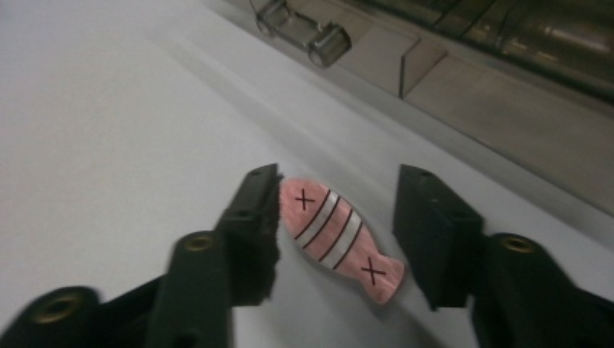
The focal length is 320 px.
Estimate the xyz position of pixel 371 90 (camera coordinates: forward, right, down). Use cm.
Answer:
(14.7, 3.0, -3.9)

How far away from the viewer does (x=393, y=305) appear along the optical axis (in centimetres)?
10.3

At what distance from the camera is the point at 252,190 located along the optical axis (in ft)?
0.279

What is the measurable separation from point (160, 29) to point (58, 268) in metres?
0.150

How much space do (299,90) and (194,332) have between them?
0.418 ft

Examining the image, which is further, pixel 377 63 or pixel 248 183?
pixel 377 63

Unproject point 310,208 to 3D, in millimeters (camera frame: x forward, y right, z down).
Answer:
(121, 2, 13)

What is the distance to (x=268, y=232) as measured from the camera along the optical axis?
8.0 cm

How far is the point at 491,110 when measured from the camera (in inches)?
5.13

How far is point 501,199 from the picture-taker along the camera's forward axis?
4.44 inches

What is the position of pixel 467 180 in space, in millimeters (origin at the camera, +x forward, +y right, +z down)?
(118, 61, 3)

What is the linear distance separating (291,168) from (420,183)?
63 millimetres

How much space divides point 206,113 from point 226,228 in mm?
103

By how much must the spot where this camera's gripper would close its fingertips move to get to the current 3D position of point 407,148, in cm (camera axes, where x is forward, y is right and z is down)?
(1.7, 3.3, -1.7)

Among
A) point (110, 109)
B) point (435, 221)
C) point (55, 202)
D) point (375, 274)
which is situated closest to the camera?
point (435, 221)

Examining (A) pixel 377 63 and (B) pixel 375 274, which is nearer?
(B) pixel 375 274

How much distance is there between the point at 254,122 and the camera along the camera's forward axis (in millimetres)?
151

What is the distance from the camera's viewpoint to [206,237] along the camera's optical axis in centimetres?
6.9

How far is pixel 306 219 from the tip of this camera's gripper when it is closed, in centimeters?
1.6

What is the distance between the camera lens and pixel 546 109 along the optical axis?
0.415 feet

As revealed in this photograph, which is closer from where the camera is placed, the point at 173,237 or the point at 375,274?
the point at 375,274

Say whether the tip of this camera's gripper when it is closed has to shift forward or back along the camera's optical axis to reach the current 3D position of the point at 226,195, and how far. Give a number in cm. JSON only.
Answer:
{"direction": "forward", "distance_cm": 2.2}

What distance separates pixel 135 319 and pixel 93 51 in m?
0.208

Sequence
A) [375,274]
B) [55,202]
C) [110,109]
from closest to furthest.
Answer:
[375,274] → [55,202] → [110,109]

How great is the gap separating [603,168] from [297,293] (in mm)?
117

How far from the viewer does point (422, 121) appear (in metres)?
0.134

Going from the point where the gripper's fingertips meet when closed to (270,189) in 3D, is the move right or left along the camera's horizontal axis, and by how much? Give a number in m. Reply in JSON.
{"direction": "left", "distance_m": 0.019}
